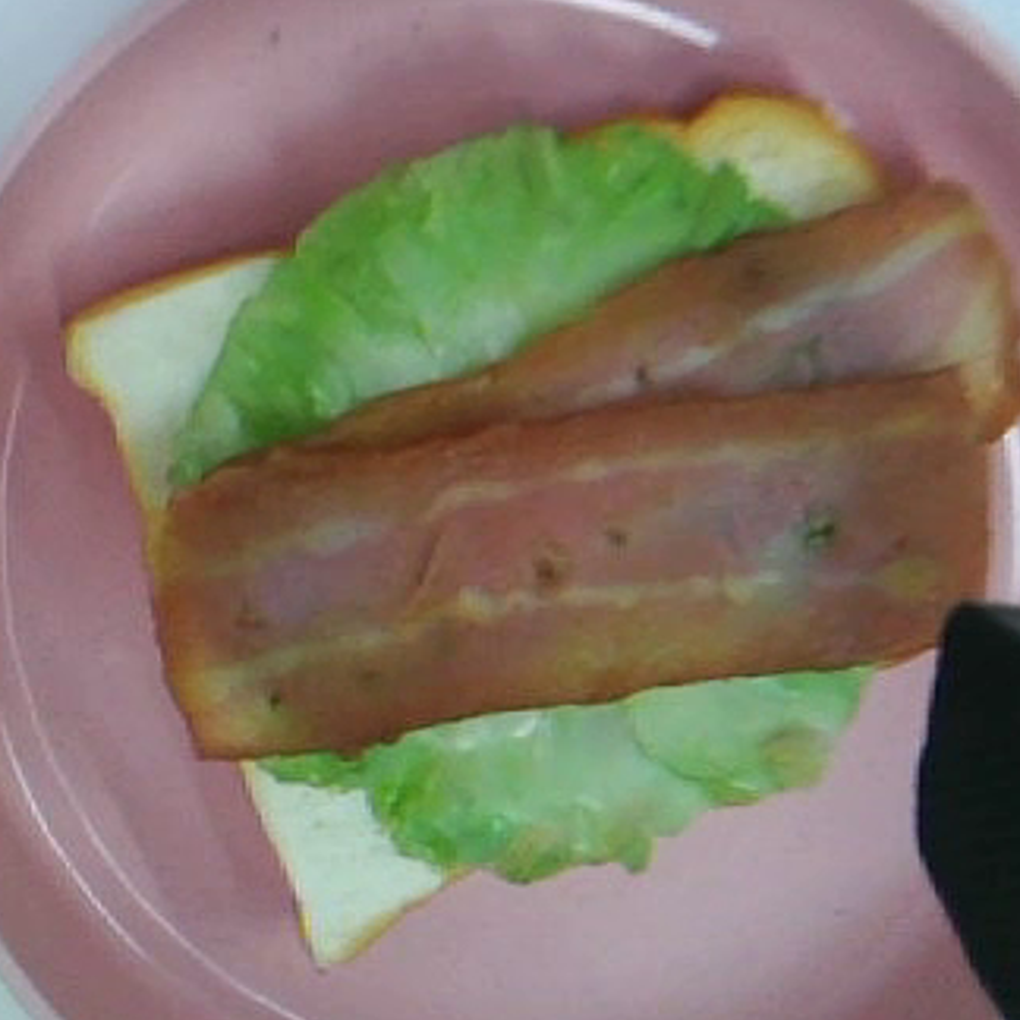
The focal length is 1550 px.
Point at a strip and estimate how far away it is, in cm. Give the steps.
Position in the image: (357, 596)
Edges: (160, 619), (986, 507)
Size in pixels = sqrt((986 - 160)^2 + (619 - 507)^2) = 834 px
True size ≈ 12.7 cm
Depth = focal length * true size / size in pixels = 1550 * 12.7 / 834 = 23.6 cm
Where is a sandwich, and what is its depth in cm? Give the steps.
Position in the image: (552, 486)
Edges: (158, 629), (1019, 354)
Size in pixels = sqrt((1019 - 158)^2 + (629 - 354)^2) = 904 px
True size ≈ 13.9 cm
Depth = focal length * true size / size in pixels = 1550 * 13.9 / 904 = 23.8 cm
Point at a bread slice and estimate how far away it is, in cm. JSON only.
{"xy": [140, 351], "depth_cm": 23.8}
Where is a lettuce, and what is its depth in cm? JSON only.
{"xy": [489, 240], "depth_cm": 23.7}
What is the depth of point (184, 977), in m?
0.257
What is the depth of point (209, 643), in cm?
23.1
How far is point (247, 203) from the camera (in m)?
0.258
